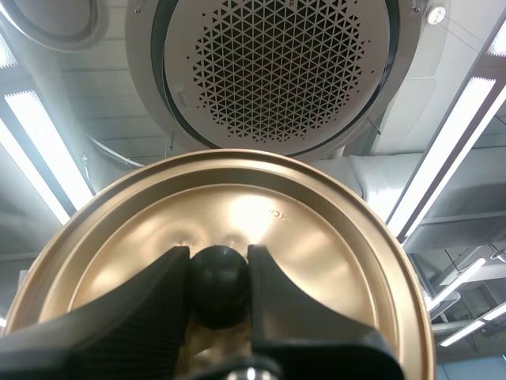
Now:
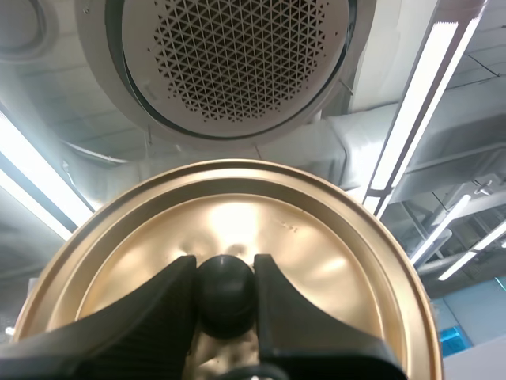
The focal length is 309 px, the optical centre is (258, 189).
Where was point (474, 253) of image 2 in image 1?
[482, 323]
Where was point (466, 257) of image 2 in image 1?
[472, 326]
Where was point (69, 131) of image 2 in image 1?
[96, 127]
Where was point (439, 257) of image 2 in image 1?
[444, 321]
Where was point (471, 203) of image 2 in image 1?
[484, 268]
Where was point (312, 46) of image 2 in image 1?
[347, 80]
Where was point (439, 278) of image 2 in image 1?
[441, 343]
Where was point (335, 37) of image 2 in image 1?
[371, 75]
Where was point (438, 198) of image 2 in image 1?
[450, 257]
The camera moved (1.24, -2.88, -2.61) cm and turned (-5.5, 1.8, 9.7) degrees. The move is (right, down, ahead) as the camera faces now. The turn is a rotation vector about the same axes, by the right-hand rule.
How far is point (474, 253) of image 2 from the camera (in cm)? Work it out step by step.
Same point in image 1: (482, 323)
Lens distortion: small
Corrected for the turn = (482, 323) rotated by (5.5, -1.8, -9.7) degrees = (477, 250)
Parallax in x = 477 - 474 = 3 px, too small to triangulate
Estimated depth ≈ 277.3 cm
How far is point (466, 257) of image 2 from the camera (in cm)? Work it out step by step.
Same point in image 1: (472, 326)
Lens distortion: small
Corrected for the turn = (472, 326) rotated by (5.5, -1.8, -9.7) degrees = (468, 255)
Parallax in x = 468 - 466 = 2 px, too small to triangulate
Estimated depth ≈ 284.7 cm
